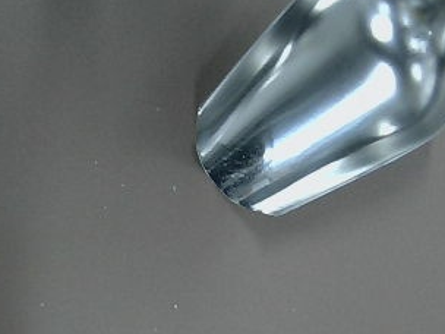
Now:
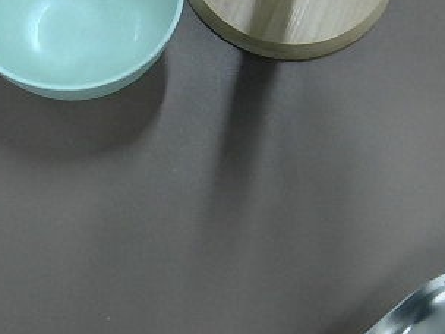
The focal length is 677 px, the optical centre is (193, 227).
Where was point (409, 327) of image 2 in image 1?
[292, 43]
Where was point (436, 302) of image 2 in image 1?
[321, 10]
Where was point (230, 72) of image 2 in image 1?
out of view
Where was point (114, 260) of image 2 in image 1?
out of view
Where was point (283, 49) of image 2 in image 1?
out of view
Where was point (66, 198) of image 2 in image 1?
out of view
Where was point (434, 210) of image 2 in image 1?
out of view
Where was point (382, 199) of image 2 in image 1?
out of view
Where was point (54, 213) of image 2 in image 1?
out of view
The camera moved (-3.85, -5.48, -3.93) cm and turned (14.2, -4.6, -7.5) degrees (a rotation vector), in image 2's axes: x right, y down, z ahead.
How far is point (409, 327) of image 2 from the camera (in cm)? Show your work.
Same point in image 1: (292, 43)
Lens distortion: small
Corrected for the turn = (292, 43) rotated by (-14.2, 4.6, 7.5) degrees = (356, 231)
Shift in y = 231 − 327 = -96 px
Pixels from centre = 231 − 227 = 4 px
Depth = (focal length × move down − pixels from centre × move ahead) ÷ shift = (677 × (-5.48) − 4 × (-3.93)) ÷ (-96) = (-3709.96 − (-15.72)) ÷ (-96) = -3694.24 ÷ (-96) = 38.5 cm
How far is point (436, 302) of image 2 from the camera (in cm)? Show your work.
Same point in image 1: (321, 10)
Lens distortion: small
Corrected for the turn = (321, 10) rotated by (-14.2, 4.6, 7.5) degrees = (387, 203)
Shift in y = 203 − 302 = -99 px
Pixels from centre = 203 − 227 = -24 px
Depth = (focal length × move down − pixels from centre × move ahead) ÷ shift = (677 × (-5.48) − (-24) × (-3.93)) ÷ (-99) = (-3709.96 − 94.32) ÷ (-99) = -3804.28 ÷ (-99) = 38.4 cm
